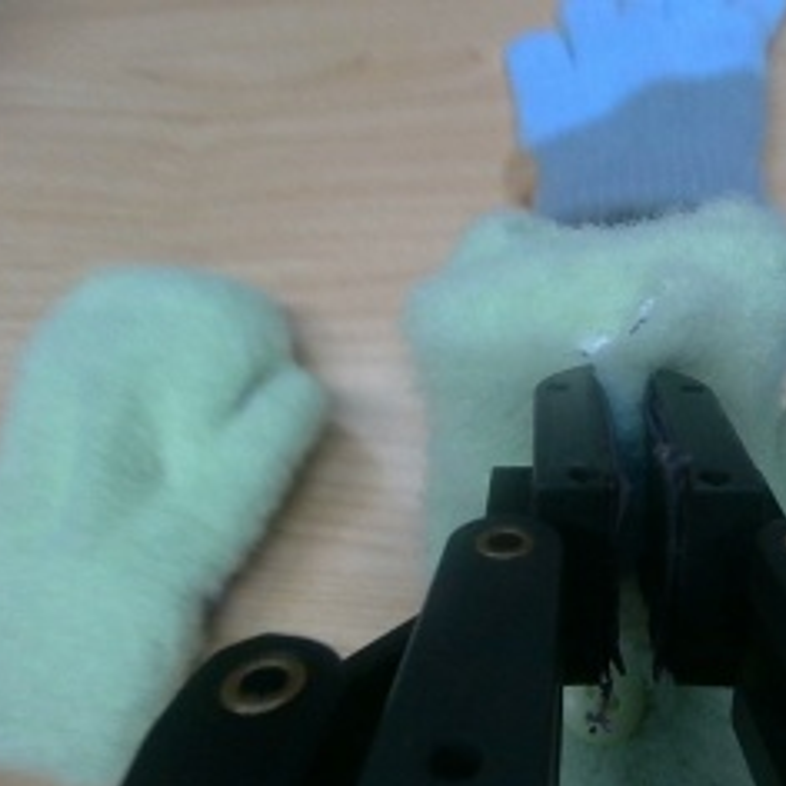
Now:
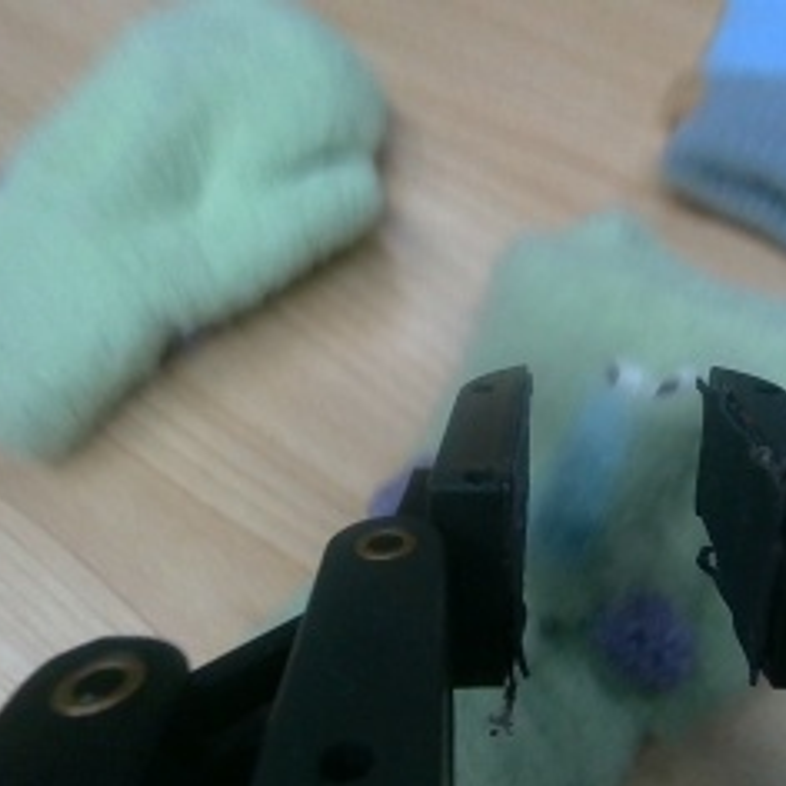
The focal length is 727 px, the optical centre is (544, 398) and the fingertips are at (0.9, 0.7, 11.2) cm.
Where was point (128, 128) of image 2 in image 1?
[71, 445]
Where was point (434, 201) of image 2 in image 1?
[362, 367]
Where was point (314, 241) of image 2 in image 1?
[287, 455]
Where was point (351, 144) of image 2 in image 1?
[272, 357]
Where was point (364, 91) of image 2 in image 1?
[259, 306]
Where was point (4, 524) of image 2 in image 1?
out of view
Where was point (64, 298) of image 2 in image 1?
[94, 624]
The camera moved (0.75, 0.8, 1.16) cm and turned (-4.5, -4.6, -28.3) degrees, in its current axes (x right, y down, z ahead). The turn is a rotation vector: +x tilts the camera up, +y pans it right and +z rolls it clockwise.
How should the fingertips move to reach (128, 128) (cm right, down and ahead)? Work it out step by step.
In image 1: (71, 445)
Lens distortion: small
With the camera's turn undone = (71, 445) rotated by (4.5, 4.6, 28.3) degrees = (190, 182)
Shift in x = 190 - 128 = 62 px
Pixels from centre = 190 - 544 = -354 px
Depth = (focal length × move right - pixels from centre × move ahead) / shift = (727 × 0.75 - (-354) × 1.16) / 62 = (545.25 - (-410.64)) / 62 = 955.89 / 62 = 15.4 cm
Right of the camera = (x - centre x) × depth / focal length = (128 - 544) × 15.4 / 727 = -8.8 cm
Down from the camera = (y - centre y) × depth / focal length = (128 - 398) × 15.4 / 727 = -5.7 cm
Offset = (right, down, depth) - fingertips = (-8.8, -5.7, 15.4) - (0.9, 0.7, 11.2) = (-9.7, -6.4, 4.2) cm
Between the fingers? no
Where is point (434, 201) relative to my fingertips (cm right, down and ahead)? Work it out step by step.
In image 1: (362, 367)
Lens distortion: small
With the camera's turn undone = (362, 367) rotated by (4.5, 4.6, 28.3) degrees = (469, 244)
Shift in y = 244 - 201 = 43 px
Pixels from centre = 244 - 398 = -154 px
Depth = (focal length × move down - pixels from centre × move ahead) / shift = (727 × 0.8 - (-154) × 1.16) / 43 = (581.6 - (-178.64)) / 43 = 760.24 / 43 = 17.7 cm
Right of the camera = (x - centre x) × depth / focal length = (434 - 544) × 17.7 / 727 = -2.7 cm
Down from the camera = (y - centre y) × depth / focal length = (201 - 398) × 17.7 / 727 = -4.8 cm
Offset = (right, down, depth) - fingertips = (-2.7, -4.8, 17.7) - (0.9, 0.7, 11.2) = (-3.6, -5.5, 6.5) cm
Between the fingers? no
